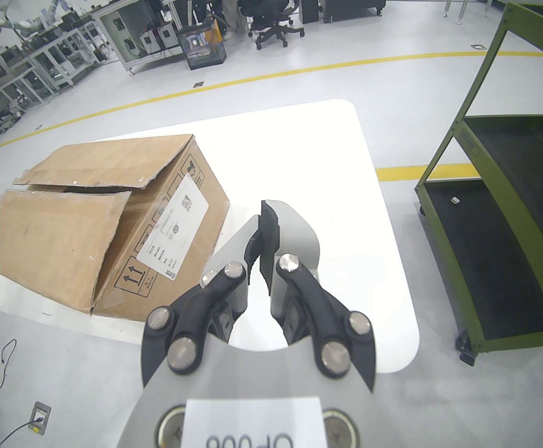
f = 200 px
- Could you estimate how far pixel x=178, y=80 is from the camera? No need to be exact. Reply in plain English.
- Somewhere near 2.5 m.
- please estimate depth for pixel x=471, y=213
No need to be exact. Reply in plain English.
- Pixel x=471, y=213 sits about 0.8 m away.
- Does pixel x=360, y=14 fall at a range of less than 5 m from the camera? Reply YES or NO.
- YES
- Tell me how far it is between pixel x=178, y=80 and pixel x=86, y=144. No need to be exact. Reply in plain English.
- I get 2.8 m.
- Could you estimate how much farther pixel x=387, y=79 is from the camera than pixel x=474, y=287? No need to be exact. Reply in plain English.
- The gap is 1.0 m.
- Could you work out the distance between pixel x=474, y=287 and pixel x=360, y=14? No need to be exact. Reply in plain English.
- 3.9 m or so.
